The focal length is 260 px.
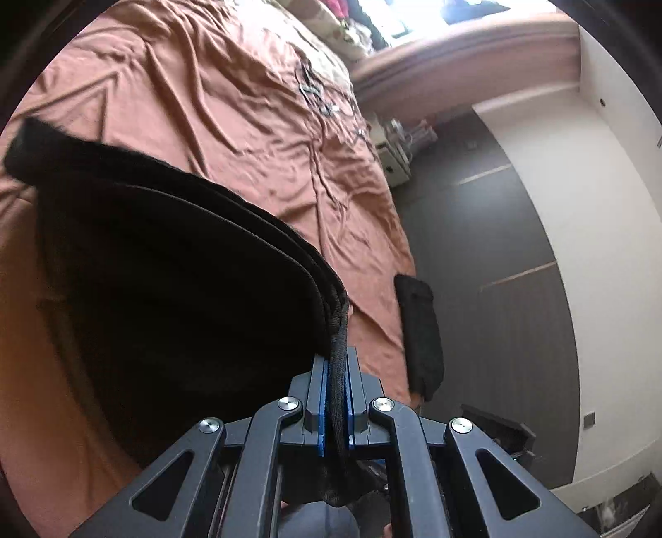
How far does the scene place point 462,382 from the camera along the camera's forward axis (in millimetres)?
1293

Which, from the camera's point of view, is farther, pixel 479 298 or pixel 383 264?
pixel 479 298

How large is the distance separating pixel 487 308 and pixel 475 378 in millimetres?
426

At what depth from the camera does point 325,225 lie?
39.3cm

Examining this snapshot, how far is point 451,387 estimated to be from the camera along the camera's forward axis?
1.328m

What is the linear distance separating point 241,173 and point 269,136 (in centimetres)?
11.9

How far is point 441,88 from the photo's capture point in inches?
46.43

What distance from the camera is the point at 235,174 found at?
0.270 meters

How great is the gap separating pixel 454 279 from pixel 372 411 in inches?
60.40

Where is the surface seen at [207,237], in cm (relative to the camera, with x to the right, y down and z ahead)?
(-5.8, -2.2, 10.6)

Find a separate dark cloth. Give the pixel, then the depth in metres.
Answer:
(420, 331), 0.567 metres

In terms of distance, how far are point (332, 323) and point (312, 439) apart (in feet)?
0.197

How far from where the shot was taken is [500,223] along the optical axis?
1264mm

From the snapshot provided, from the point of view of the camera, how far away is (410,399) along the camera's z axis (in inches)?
19.00

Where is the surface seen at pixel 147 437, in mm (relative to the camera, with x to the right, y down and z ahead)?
(-131, 108, 117)

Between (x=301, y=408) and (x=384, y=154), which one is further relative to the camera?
(x=384, y=154)

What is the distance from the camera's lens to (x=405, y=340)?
541 mm

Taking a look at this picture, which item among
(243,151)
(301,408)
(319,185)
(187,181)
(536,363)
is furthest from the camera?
(536,363)
